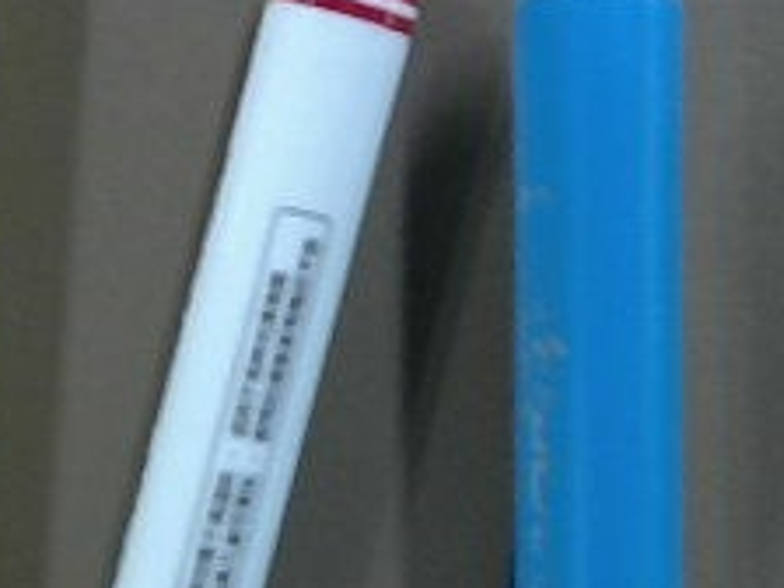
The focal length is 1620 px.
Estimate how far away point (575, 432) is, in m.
0.137
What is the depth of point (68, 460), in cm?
17.7
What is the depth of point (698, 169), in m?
0.176
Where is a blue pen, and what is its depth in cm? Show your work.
Location: (603, 15)
Opposite edges: (516, 433), (680, 433)
Size in the image = 680 - 516 = 164 px
Physical size ≈ 1.4 cm
Depth = focal length * physical size / size in the image = 1620 * 1.4 / 164 = 13.8 cm
